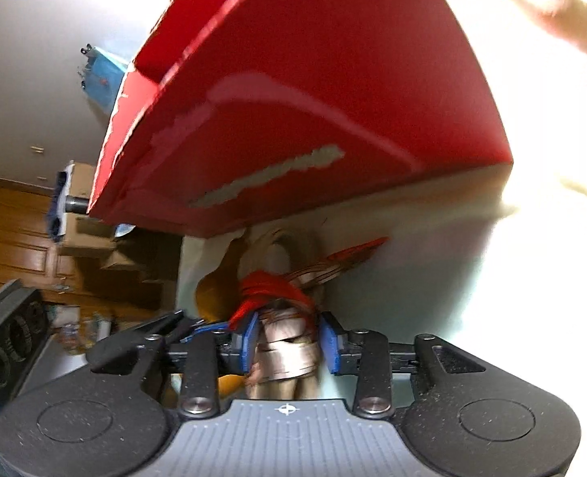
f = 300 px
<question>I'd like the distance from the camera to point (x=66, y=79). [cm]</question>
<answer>68.5 cm</answer>
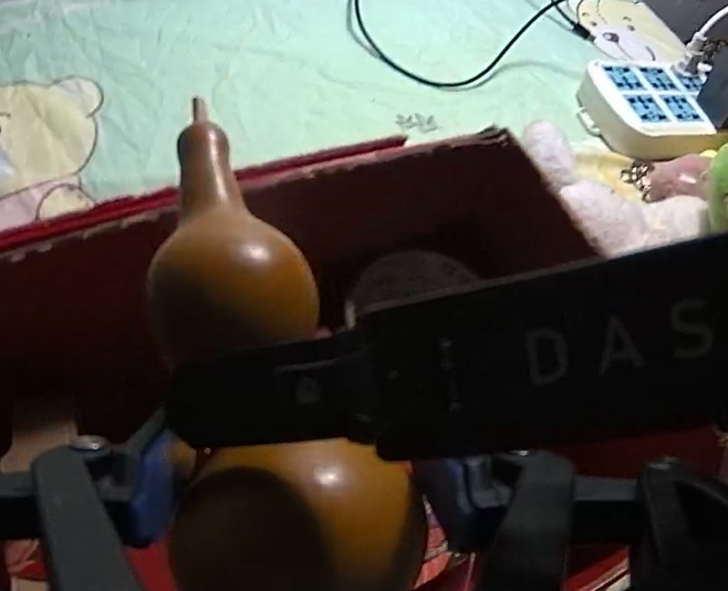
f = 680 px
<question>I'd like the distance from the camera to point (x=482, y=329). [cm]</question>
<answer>7.7 cm</answer>
